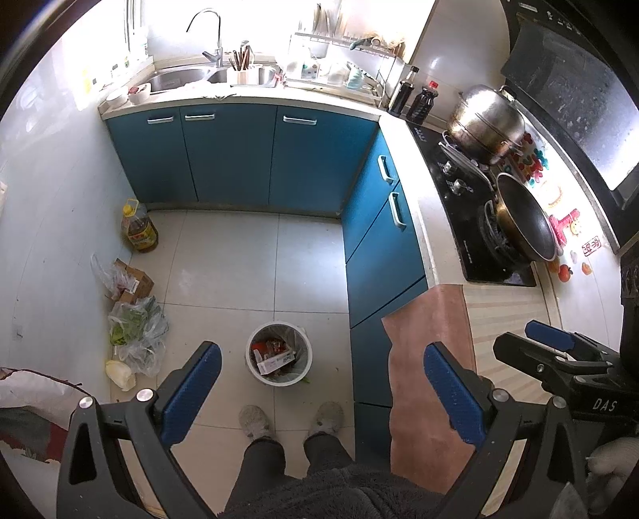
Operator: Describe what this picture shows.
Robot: A person wearing grey shoes stands in a small kitchen with blue cabinets, a stove with cookware on it, a sink, and a bin and some bags on the tiled floor, with black and blue grippers in the foreground.
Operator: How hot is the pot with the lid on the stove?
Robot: I can't tell its temperature from a photo.
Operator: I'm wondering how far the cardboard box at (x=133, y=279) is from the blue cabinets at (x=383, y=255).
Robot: approximately 1.129 m
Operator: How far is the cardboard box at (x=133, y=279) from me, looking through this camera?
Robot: approximately 0.932 m
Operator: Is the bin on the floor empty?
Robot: No, there is trash in it.
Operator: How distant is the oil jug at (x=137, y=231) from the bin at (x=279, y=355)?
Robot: approximately 0.957 m
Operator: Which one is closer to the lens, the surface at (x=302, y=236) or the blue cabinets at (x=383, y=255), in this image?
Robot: the blue cabinets at (x=383, y=255)
